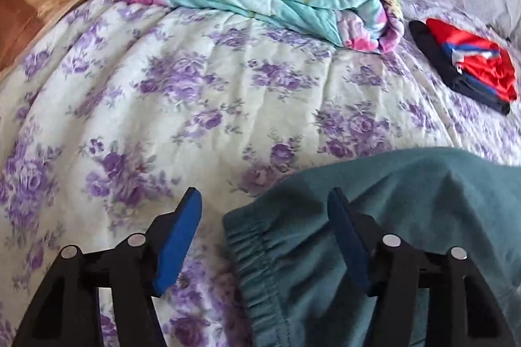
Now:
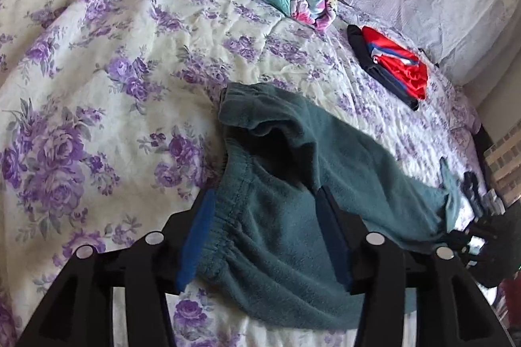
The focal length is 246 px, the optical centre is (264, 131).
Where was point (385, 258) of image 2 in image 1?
on the gripper
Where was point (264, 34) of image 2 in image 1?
[313, 113]
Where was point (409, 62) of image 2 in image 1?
[490, 54]
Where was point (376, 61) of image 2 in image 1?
[461, 70]
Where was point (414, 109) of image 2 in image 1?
[506, 114]
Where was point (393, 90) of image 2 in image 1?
[483, 100]
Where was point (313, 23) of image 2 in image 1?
[377, 47]
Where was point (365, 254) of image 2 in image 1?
on the gripper
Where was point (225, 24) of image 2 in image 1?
[241, 128]
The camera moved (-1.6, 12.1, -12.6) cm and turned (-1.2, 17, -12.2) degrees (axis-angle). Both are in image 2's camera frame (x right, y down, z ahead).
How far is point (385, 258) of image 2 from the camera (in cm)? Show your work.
Match in image 1: it moves with the camera, so can't triangulate
Depth by eye ≈ 6.2 cm
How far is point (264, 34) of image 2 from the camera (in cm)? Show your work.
Match in image 1: (313, 113)
Lens distortion: too large to triangulate
Depth by eye ≈ 32.7 cm
